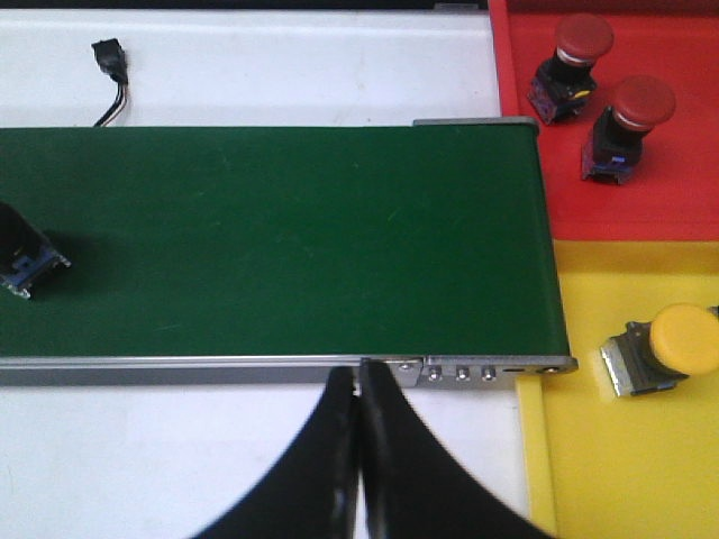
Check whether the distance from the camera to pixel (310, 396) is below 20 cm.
no
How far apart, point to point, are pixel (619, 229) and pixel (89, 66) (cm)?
42.9
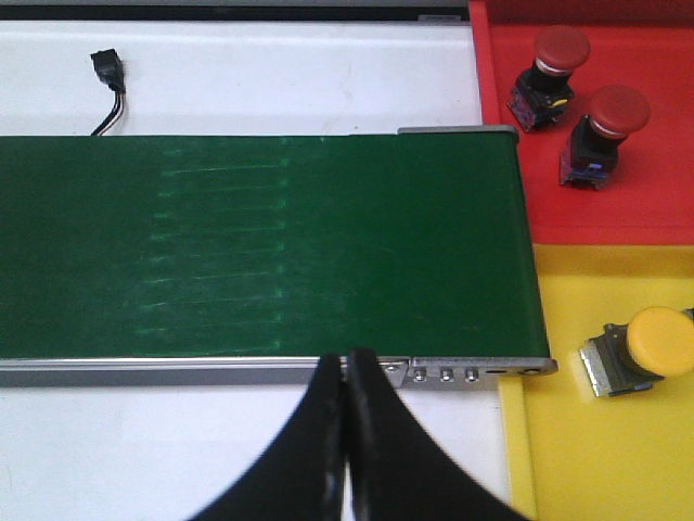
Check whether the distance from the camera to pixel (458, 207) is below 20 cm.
no
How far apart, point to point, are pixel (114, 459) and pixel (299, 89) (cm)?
31.4
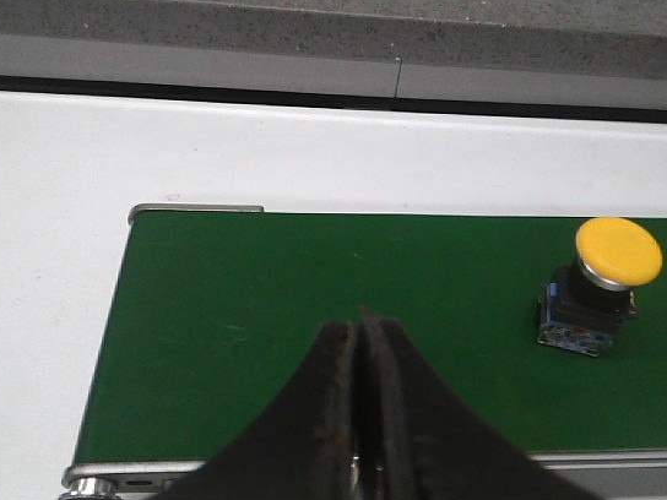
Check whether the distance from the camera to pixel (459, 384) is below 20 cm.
no
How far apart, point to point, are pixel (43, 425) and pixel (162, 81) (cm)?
30.6
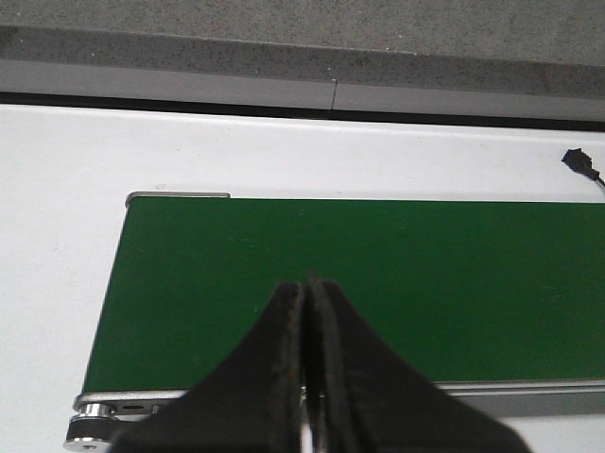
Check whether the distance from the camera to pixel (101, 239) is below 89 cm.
yes
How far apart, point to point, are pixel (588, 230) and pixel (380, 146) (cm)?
22.5
